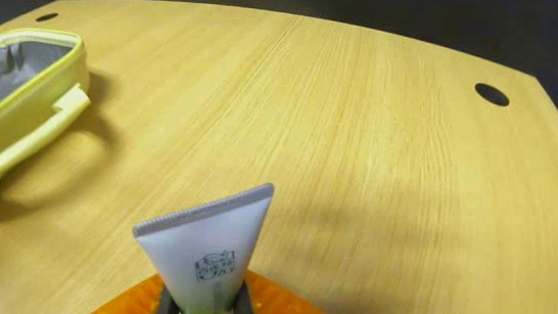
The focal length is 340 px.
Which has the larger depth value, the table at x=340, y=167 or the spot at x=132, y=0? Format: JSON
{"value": "spot at x=132, y=0"}
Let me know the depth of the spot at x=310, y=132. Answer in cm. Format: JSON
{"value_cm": 29.3}
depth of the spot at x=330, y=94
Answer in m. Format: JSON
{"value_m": 0.339}
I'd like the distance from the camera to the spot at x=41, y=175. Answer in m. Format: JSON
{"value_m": 0.226}
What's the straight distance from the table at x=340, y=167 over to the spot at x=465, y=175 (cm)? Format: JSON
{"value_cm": 12.6}
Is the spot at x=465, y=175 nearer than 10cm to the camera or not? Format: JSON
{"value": false}
